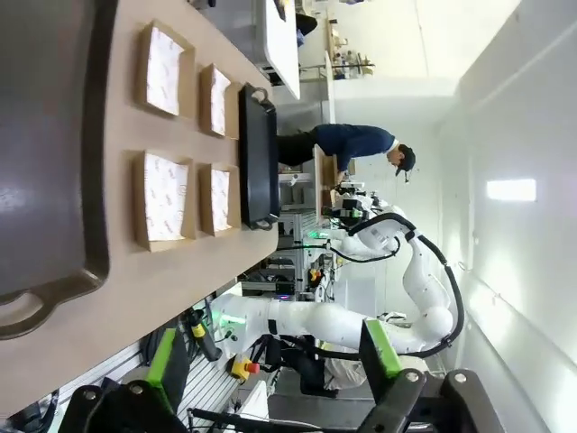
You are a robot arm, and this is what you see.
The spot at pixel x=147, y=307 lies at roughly 45cm from the camera.
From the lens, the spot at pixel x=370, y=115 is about 397cm away.
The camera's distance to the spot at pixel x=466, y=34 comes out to 334cm.
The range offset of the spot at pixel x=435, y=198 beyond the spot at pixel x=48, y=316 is 388cm.
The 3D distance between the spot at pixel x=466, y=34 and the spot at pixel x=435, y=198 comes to 232cm.
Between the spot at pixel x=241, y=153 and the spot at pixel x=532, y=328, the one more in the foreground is the spot at pixel x=241, y=153.
